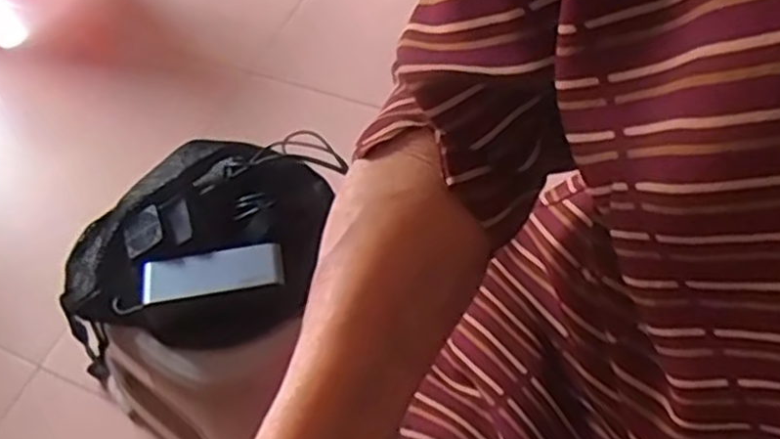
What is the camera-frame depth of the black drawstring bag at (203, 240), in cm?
74.9
